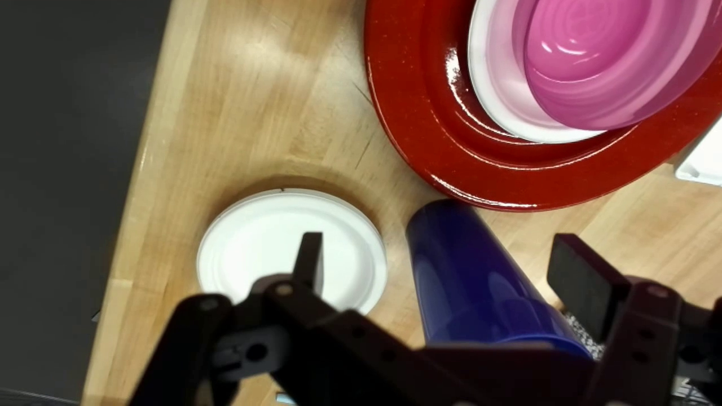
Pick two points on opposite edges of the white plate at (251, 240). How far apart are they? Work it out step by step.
Physical size ~ 14.3 cm
Opposite edges: (202, 240), (385, 256)
Apparent size = sqrt((385 - 202)**2 + (256 - 240)**2) = 184 px
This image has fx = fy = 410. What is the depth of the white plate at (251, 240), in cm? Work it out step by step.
Distance from the camera = focal length * physical size / apparent size = 410 * 14.3 / 184 = 31.9 cm
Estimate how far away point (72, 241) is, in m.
1.385
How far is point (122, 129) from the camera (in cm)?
120.7
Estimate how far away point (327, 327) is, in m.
0.091
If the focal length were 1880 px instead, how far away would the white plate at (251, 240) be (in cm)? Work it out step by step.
Distance from the camera = focal length * physical size / apparent size = 1880 * 14.3 / 184 = 146.1 cm
